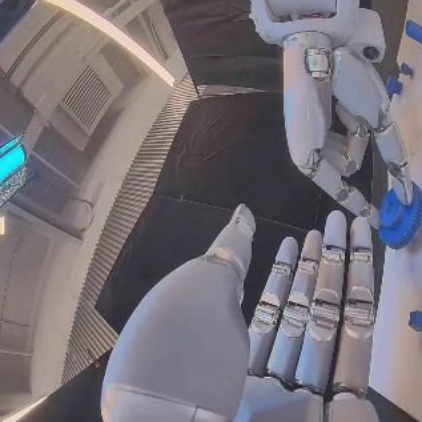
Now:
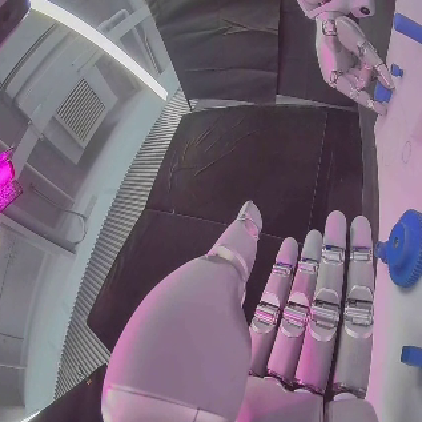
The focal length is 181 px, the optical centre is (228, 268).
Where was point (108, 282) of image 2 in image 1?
[116, 268]
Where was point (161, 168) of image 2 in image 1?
[169, 154]
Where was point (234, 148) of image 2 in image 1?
[243, 135]
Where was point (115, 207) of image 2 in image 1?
[122, 193]
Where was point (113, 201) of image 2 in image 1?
[120, 188]
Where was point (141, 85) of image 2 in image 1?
[147, 72]
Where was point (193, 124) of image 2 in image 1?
[201, 110]
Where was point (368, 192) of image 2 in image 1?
[376, 182]
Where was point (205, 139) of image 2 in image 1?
[214, 125]
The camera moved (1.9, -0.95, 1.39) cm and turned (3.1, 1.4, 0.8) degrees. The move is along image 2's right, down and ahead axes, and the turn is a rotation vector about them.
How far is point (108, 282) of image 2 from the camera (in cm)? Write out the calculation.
Match in image 1: (116, 268)
Lens distortion: too large to triangulate
Depth ~ 107.7 cm
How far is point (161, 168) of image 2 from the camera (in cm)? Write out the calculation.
Match in image 1: (169, 154)
Lens distortion: too large to triangulate
Depth ~ 116.7 cm
